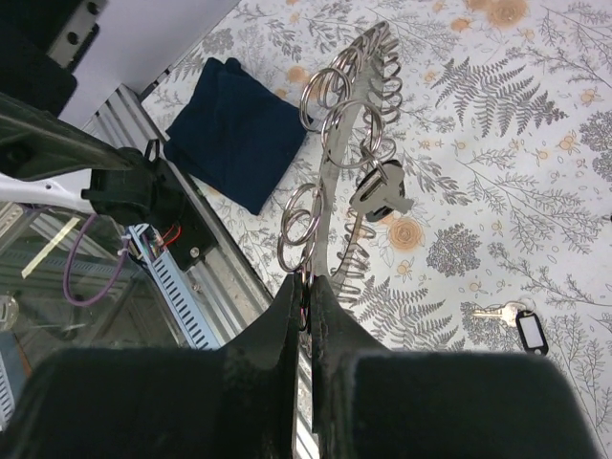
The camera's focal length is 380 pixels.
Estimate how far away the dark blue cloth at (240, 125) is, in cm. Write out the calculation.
Real size ≈ 16.5 cm
Edges: (205, 182), (264, 87)
Size in pixels = √((264 − 205)² + (182 − 87)²) = 112 px
Depth = focal length × real size ÷ size in pixels = 380 × 16.5 ÷ 112 = 56.0 cm
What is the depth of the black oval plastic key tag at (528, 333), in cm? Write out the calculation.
Real size ≈ 2.2 cm
Edges: (520, 336), (542, 329)
Size in pixels = √((542 − 520)² + (336 − 329)²) = 23 px
Depth = focal length × real size ÷ size in pixels = 380 × 2.2 ÷ 23 = 36.3 cm
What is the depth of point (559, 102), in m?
0.42
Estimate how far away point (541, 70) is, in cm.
43.9
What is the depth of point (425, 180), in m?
0.46
